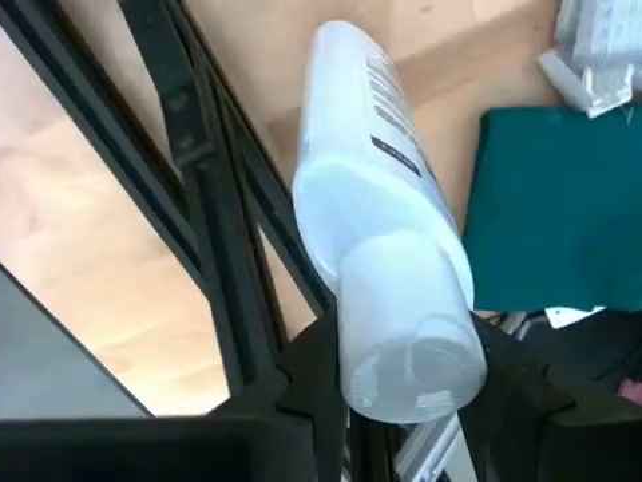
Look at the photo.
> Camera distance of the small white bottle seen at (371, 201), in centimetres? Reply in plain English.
Depth: 10.2 centimeters.
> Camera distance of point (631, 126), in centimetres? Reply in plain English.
Depth: 22.4 centimeters.
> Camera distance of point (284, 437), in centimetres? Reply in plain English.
Depth: 4.6 centimeters.
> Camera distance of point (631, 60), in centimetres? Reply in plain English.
Depth: 20.8 centimeters.
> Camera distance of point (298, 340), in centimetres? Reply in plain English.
Depth: 8.5 centimeters.
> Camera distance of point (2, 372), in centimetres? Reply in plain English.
Depth: 126.1 centimeters.
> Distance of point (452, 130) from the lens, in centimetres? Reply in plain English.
Close to 23.9 centimeters.
